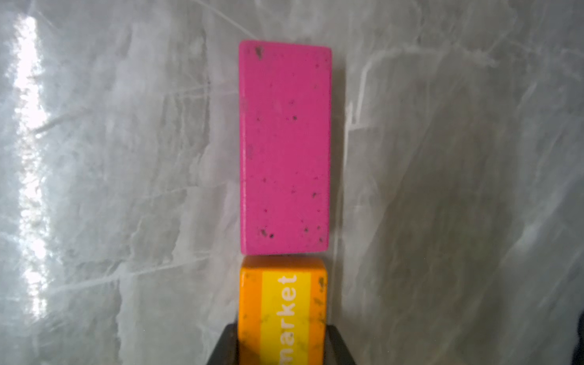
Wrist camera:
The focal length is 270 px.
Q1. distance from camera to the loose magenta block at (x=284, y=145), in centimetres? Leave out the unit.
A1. 8.0

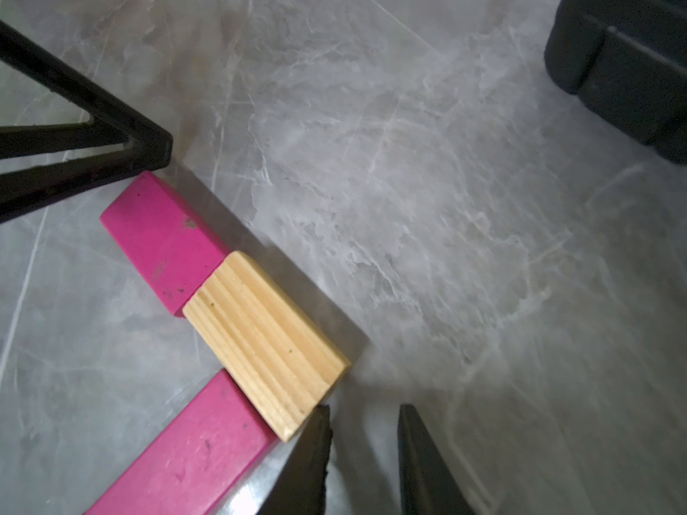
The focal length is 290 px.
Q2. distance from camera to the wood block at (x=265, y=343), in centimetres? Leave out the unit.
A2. 10.2

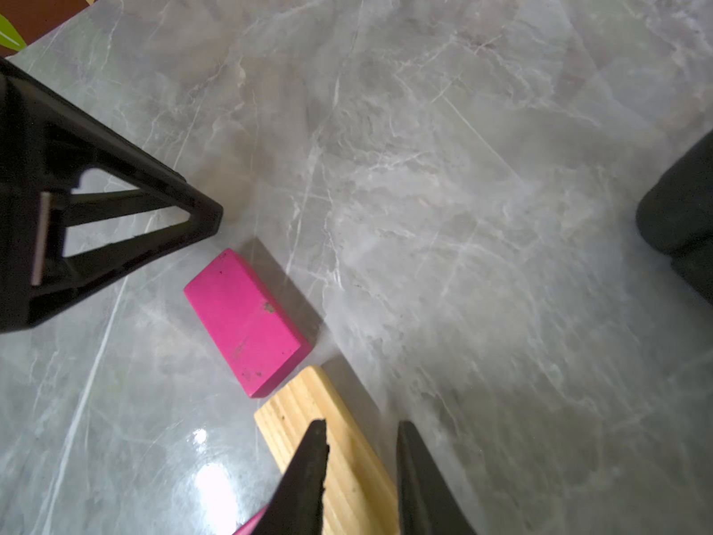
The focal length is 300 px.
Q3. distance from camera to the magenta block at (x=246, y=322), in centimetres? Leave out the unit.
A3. 13.1

